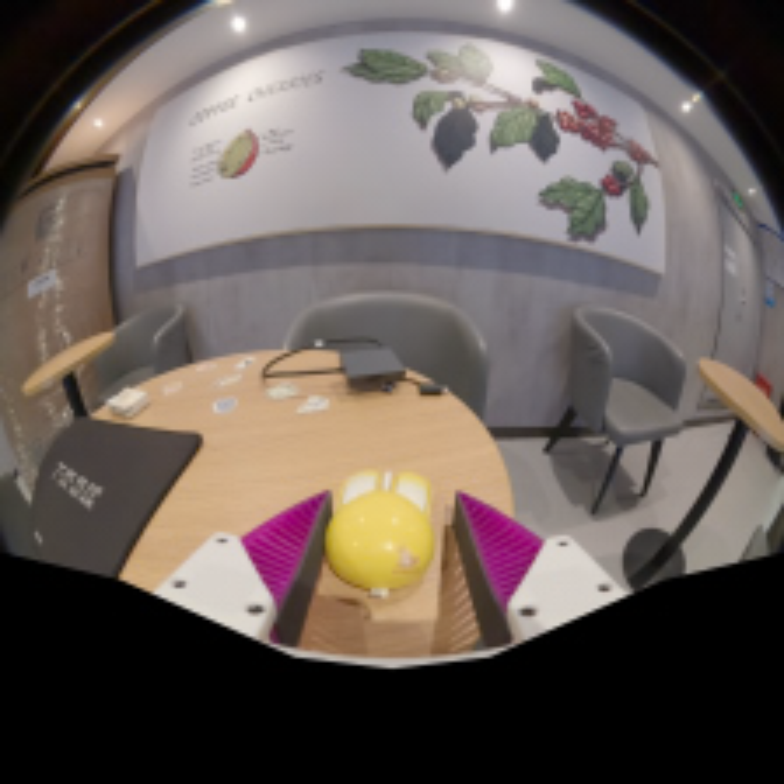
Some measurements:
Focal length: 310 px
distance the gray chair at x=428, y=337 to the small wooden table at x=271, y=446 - 88.5 cm
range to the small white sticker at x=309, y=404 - 34.0 cm
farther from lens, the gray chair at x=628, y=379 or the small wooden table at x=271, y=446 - the gray chair
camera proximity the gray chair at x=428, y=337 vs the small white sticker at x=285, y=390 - the small white sticker
